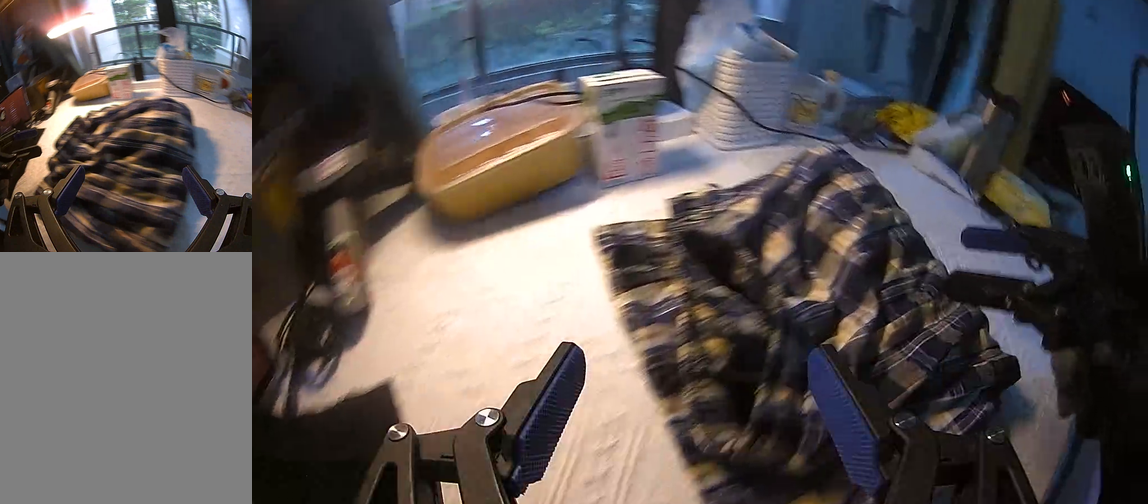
Query: What is the distance between the camera and the pants at (134, 135)?
Result: 0.157 m
Query: Could you work out the distance between point (184, 81) and point (187, 182)?
Result: 0.282 m
Query: Point (105, 120) vs point (113, 130): is the first one nearer the camera? (yes/no)
Result: no
Query: Judging by depth only, is point (204, 121) nearer to the viewer than point (184, 81)? (yes/no)
Result: yes
Query: point (208, 137) or point (187, 182) nearer to camera
Result: point (187, 182)
